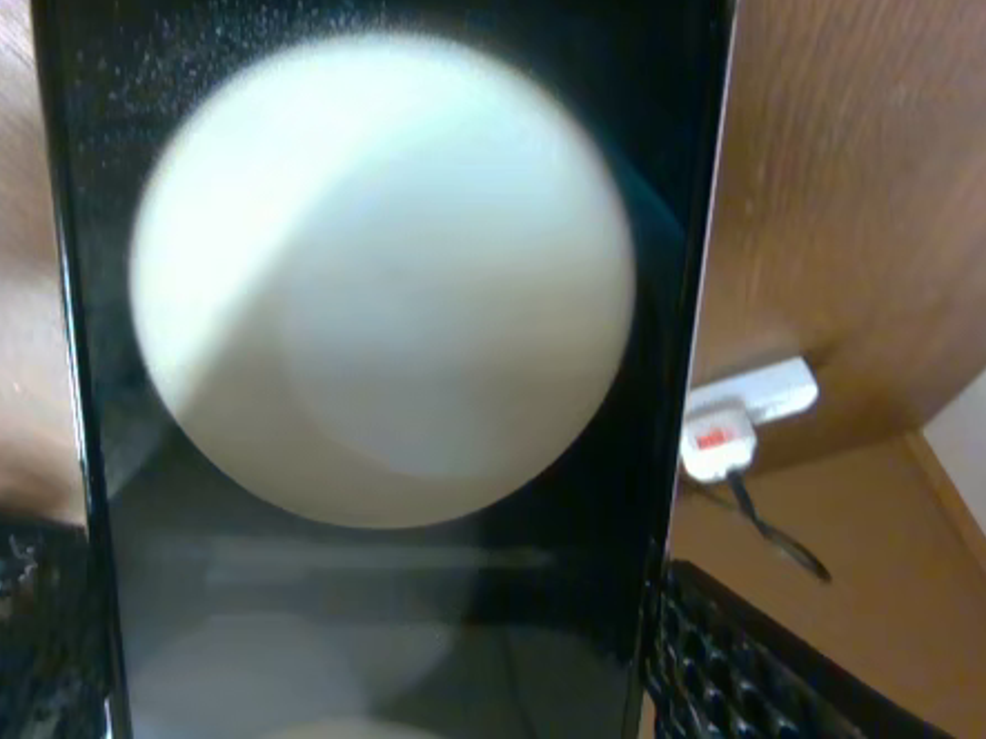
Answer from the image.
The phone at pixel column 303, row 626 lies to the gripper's left.
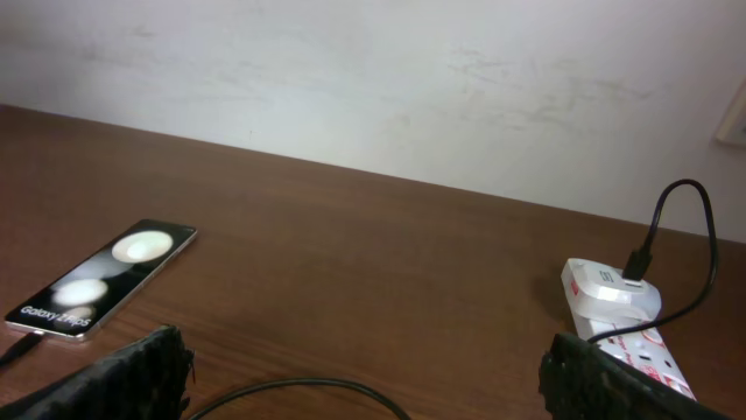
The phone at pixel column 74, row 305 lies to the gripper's left.
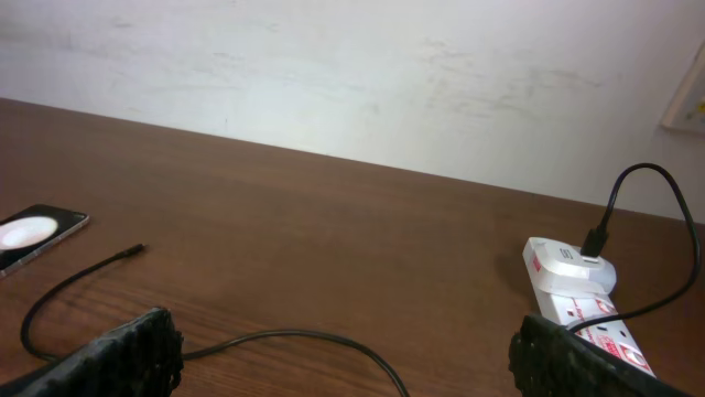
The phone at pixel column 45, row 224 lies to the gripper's left.
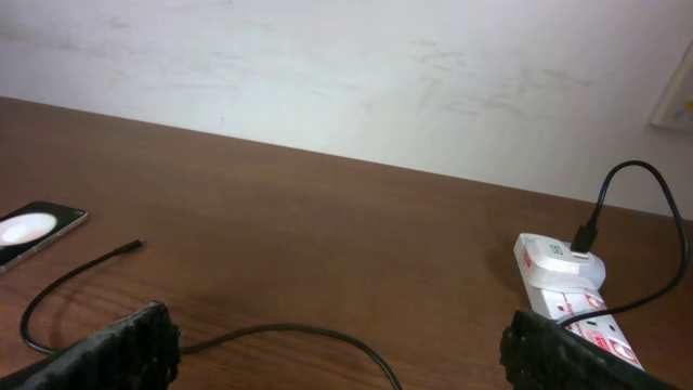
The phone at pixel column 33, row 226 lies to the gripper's left.
